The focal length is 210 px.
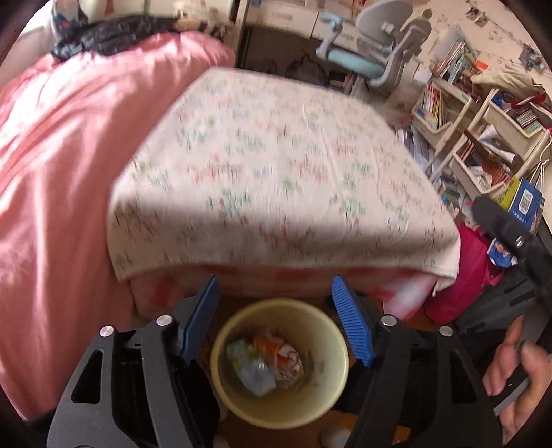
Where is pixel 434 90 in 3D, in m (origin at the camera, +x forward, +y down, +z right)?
(0.681, -0.682, 0.808)

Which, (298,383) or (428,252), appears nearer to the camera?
(428,252)

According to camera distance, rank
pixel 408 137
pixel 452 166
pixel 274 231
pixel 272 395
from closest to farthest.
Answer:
pixel 274 231 < pixel 272 395 < pixel 452 166 < pixel 408 137

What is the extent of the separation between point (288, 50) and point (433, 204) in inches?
69.20

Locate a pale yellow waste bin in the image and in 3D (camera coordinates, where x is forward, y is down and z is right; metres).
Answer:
(220, 385), at (0.220, 0.218, -0.073)

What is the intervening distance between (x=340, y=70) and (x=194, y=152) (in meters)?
1.93

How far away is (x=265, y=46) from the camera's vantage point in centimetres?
130.9

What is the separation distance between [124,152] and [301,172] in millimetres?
218

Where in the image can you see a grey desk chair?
(379, 51)

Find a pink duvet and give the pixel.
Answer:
(51, 172)

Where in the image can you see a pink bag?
(469, 269)

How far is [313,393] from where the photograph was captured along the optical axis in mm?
296

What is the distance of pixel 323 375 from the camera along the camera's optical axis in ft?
1.05

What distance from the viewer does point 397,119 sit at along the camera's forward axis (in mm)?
970

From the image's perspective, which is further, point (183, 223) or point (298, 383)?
point (298, 383)

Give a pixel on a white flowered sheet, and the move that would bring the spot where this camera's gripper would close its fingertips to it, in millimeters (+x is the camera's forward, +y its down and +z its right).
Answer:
(276, 172), offset (104, -94, 2)

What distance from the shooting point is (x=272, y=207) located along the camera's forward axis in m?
0.20

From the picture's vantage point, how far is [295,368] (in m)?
0.39

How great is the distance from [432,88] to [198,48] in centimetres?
107.7

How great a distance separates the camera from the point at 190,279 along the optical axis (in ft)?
1.12

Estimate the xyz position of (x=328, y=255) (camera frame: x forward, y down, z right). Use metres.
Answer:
(0.250, 0.038, 0.065)

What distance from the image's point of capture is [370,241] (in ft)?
0.76
